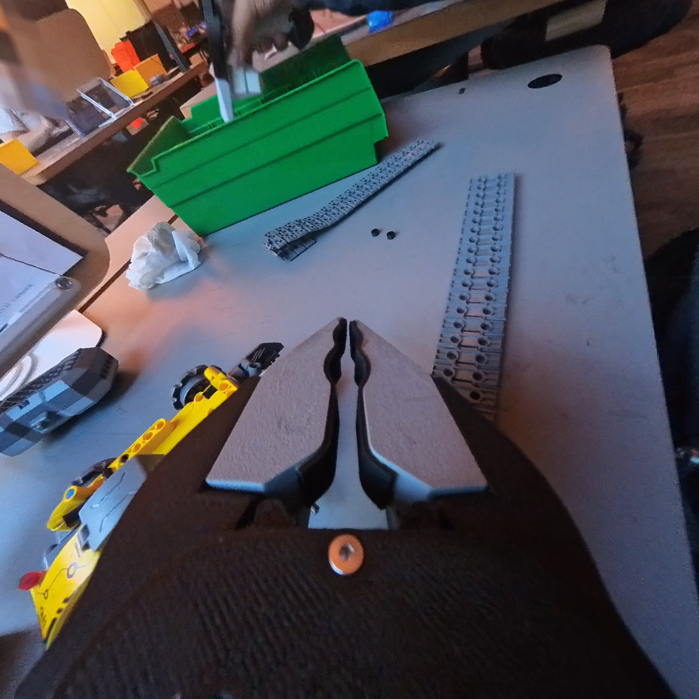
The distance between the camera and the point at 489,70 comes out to 112.1 cm.
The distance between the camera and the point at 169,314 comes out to 32.7 cm.
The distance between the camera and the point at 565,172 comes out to 25.2 cm.
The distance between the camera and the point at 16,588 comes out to 18.9 cm.
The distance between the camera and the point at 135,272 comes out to 35.6 cm.
